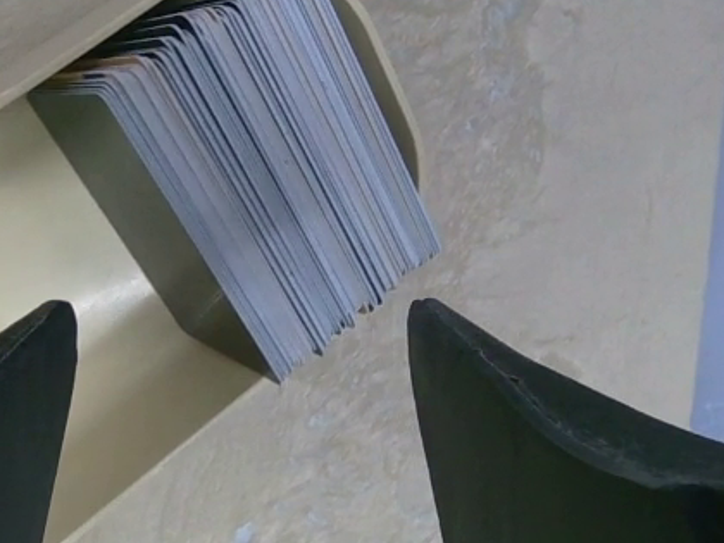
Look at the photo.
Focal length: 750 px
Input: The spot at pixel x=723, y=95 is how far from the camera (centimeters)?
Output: 34.9 centimeters.
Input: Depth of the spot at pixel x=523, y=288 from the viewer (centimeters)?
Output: 31.5 centimeters.
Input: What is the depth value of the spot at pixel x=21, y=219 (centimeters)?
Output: 19.5 centimeters.
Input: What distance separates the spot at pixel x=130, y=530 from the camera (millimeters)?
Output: 244 millimeters.
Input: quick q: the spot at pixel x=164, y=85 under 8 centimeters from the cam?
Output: No.
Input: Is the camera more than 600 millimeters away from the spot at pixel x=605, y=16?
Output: No.
